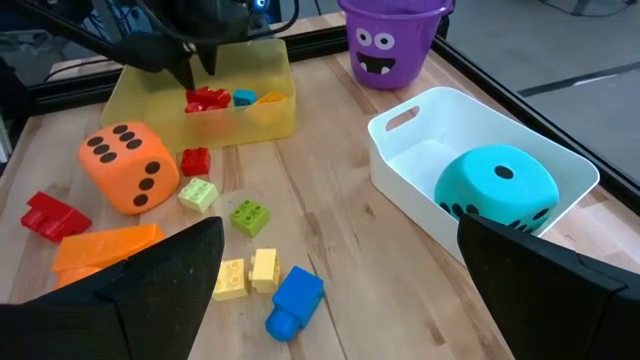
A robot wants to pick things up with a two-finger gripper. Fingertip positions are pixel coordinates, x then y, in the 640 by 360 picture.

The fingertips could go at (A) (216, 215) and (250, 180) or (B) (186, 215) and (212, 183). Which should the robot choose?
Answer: B

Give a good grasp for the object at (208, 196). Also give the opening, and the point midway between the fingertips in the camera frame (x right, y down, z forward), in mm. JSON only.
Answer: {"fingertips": [[179, 220], [219, 179]], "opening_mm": 71, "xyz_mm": [-144, 26, 395]}

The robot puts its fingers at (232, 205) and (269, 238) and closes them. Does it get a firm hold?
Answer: Yes

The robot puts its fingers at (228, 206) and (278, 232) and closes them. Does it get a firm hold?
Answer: Yes

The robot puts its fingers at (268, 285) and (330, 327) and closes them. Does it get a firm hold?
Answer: No

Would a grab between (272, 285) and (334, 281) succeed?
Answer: No

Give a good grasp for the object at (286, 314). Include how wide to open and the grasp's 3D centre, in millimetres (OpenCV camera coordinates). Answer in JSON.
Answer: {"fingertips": [[253, 324], [334, 290]], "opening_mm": 80, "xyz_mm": [-22, 120, 300]}

